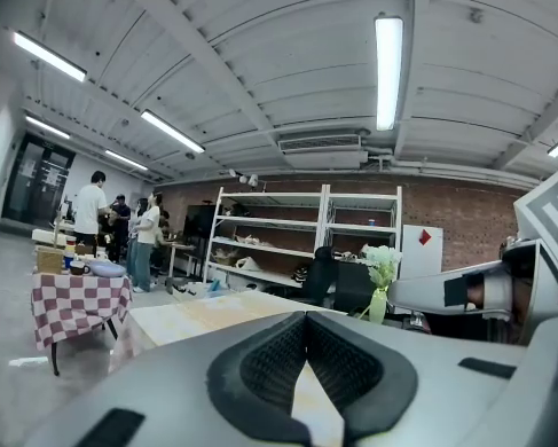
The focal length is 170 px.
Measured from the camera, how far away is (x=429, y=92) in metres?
1.21

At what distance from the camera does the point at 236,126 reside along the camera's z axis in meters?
2.71

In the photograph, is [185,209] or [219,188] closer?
[219,188]

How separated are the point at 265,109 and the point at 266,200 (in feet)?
4.70

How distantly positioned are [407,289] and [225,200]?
3.56m

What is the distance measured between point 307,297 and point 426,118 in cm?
265.9

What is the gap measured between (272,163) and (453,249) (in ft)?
11.89

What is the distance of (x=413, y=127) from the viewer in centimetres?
178.8

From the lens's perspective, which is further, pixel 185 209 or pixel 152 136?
pixel 185 209

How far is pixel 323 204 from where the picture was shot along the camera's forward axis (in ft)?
7.39

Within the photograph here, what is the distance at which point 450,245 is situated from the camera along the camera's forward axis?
1864 millimetres

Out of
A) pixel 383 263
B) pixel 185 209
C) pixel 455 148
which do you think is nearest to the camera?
pixel 383 263

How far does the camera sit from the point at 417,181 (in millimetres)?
2267

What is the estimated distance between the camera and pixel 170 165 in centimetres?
456.5

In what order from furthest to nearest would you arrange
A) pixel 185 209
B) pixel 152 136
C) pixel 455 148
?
pixel 185 209, pixel 152 136, pixel 455 148

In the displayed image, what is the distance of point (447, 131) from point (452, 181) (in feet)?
3.02

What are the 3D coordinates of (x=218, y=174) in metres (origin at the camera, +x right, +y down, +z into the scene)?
(-1.510, -1.197, 4.165)

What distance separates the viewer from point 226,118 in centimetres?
252.1

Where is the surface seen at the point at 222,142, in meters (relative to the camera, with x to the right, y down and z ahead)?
(-1.126, -1.580, 3.221)

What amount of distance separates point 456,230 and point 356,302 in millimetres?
2084

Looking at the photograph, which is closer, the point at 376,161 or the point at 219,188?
the point at 376,161

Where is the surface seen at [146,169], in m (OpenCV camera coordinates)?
(-4.058, -1.640, 4.590)

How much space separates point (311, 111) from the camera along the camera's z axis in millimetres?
2115
